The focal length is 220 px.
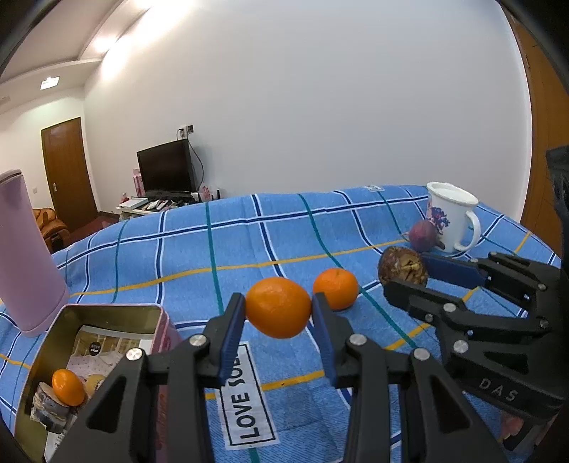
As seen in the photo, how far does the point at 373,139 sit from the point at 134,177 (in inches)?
89.38

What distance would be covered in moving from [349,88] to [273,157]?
651 mm

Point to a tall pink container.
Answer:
[25,256]

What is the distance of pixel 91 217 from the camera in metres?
2.959

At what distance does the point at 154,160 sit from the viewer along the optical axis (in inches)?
63.61

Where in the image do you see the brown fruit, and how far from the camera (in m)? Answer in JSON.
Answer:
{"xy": [402, 265], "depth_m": 0.124}

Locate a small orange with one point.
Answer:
(68, 386)

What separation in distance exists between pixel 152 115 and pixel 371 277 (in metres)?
2.265

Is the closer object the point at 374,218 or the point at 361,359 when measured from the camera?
the point at 361,359

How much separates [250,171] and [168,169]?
30.13 inches

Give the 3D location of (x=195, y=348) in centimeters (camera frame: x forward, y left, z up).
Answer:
(7.1, 3.1, -3.9)

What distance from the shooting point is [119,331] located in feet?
0.571

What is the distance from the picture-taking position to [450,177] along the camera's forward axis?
0.893 m

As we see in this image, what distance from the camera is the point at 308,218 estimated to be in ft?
1.075

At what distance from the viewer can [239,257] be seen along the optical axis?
0.281 m

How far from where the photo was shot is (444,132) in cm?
79.8

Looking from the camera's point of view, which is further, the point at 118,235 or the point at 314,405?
the point at 118,235

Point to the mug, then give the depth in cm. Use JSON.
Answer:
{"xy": [450, 217], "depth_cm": 25.2}

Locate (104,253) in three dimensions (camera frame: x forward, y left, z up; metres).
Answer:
(0.263, 0.275, -0.015)

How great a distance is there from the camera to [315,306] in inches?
4.20

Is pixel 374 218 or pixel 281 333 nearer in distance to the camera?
pixel 281 333

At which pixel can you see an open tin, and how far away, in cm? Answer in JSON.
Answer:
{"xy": [107, 310], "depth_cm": 15.7}
